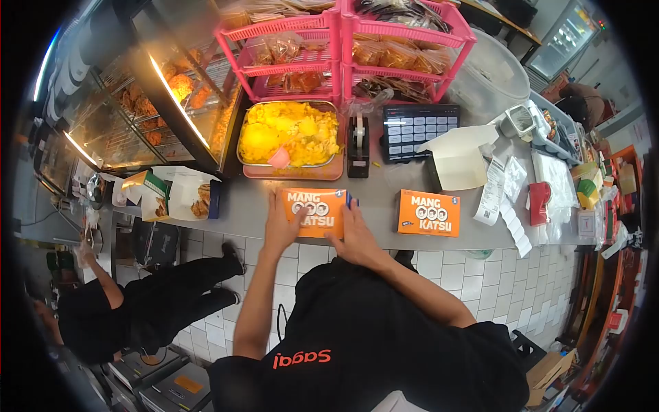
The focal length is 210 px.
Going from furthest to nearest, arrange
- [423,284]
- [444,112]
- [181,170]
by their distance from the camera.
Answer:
1. [181,170]
2. [444,112]
3. [423,284]

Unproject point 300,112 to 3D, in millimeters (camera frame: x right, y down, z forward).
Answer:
(-94, -241, 535)

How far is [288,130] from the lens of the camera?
20.89 inches

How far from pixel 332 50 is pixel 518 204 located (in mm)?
766

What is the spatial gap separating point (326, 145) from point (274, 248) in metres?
0.29

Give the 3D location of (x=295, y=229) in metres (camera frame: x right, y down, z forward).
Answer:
(-0.092, 0.065, 0.487)

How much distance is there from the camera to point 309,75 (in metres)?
0.59

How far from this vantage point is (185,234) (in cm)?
135.7

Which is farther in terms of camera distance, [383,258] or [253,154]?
[253,154]

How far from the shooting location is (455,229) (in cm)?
49.1

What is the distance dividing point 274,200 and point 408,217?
0.34 metres

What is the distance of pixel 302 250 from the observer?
1393 mm

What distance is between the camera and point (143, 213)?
57.7cm

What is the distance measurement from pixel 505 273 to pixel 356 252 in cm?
167.7

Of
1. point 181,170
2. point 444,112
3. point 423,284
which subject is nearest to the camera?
point 423,284

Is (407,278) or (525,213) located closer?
(407,278)

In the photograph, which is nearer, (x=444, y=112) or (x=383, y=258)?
(x=383, y=258)

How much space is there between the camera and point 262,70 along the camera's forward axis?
47.4 cm

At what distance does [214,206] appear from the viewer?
0.58m

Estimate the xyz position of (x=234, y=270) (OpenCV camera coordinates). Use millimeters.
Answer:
(-735, 502, 1366)

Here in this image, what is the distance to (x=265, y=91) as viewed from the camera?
2.133ft

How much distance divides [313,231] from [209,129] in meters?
0.39

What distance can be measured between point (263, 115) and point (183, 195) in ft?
1.33
